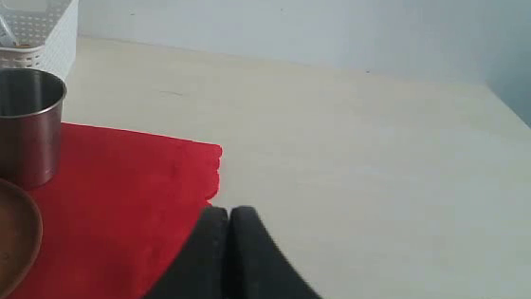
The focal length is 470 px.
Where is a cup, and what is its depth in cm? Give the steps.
Position in the image: (13, 105)
Edge pixels: (4, 177), (15, 69)
Apparent size = sqrt((15 - 4)**2 + (177 - 69)**2) = 109 px
Real size ~ 9.3 cm
Depth = focal length * real size / apparent size = 470 * 9.3 / 109 = 40.1 cm
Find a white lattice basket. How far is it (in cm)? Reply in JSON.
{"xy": [39, 9], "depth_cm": 61.5}
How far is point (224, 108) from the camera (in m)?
0.565
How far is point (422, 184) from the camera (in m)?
0.481
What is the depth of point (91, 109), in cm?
52.5
